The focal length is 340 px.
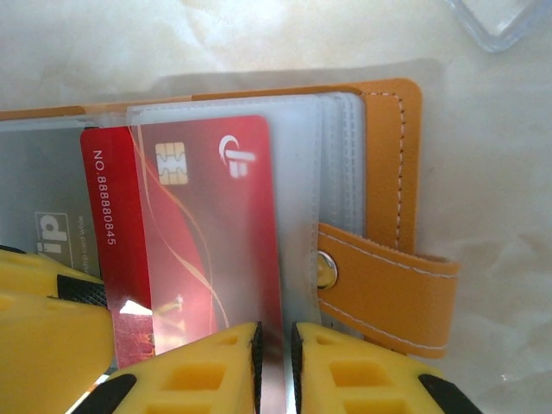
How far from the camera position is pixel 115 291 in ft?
0.327

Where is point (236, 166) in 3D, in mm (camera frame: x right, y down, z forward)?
(-10, -11, 85)

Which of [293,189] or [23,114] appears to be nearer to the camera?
[293,189]

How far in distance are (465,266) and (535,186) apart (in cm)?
2.4

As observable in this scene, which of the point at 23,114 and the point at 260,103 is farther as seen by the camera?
the point at 23,114

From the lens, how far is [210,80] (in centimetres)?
9.8

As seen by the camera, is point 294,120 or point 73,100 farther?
point 73,100

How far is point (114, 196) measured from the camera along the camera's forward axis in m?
0.095

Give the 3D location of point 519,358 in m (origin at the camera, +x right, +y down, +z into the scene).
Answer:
(0.059, 0.036, 0.081)

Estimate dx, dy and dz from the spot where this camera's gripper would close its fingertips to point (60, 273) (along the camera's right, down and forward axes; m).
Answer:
(-0.068, -0.016, 0.011)

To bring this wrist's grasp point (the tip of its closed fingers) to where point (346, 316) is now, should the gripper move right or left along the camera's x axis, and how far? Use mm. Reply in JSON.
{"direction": "right", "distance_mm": 17}

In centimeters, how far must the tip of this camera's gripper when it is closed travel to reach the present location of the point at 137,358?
4.5

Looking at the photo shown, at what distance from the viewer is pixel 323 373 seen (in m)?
0.064

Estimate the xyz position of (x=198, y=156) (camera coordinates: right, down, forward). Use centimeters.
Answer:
(-2.0, -1.4, 8.7)

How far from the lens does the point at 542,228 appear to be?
0.248 feet

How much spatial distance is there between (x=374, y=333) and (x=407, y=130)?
0.048 metres

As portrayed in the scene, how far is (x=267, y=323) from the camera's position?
91 mm

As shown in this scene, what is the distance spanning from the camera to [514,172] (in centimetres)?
7.6

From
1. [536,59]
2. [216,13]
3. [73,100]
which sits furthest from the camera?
[73,100]

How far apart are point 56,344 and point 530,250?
109mm

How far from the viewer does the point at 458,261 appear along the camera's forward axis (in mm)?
83

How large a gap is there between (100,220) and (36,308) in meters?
0.029

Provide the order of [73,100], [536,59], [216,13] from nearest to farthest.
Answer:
[536,59]
[216,13]
[73,100]

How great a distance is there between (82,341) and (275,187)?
0.198 ft

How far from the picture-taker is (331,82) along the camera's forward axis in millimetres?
87

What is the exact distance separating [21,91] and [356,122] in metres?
0.125

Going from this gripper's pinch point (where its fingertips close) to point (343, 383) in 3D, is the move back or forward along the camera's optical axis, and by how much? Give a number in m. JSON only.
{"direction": "back", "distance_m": 0.022}
